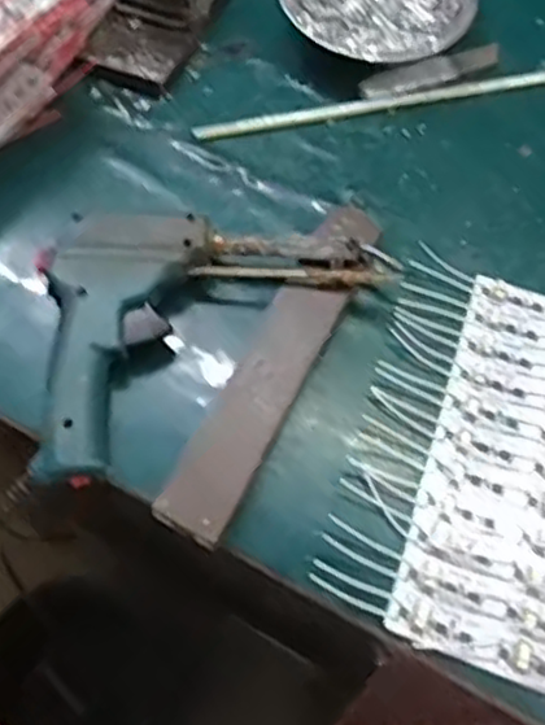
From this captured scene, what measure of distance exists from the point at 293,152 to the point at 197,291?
0.115m

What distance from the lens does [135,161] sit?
1.689 ft

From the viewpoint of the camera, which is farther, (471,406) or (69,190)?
(69,190)

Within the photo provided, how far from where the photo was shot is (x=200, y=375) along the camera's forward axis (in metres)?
0.461

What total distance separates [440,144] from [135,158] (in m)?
0.194

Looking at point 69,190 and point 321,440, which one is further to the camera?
point 69,190

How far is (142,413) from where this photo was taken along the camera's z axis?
45.0cm

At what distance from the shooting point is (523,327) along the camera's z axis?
0.481 m

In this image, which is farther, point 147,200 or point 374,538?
point 147,200

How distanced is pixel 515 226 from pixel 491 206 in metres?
0.019

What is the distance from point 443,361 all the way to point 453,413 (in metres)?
0.029

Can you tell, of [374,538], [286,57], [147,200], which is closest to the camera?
[374,538]

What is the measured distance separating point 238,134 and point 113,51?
0.112m

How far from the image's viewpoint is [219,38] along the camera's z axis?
1.869ft

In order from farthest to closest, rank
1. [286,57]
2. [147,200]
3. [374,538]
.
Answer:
[286,57] > [147,200] > [374,538]

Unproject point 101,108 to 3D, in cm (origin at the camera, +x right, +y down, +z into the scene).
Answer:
(-11.0, -16.4, 52.7)

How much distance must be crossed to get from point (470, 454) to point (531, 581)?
6.3 cm

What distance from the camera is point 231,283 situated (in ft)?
1.567

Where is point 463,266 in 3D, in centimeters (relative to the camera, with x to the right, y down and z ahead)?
(11.0, -5.7, 49.3)

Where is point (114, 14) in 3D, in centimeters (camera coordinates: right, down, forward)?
(-11.1, -24.5, 56.5)

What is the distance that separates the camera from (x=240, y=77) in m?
0.556

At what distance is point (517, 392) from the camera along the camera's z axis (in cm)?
46.5

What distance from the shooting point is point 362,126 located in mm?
537
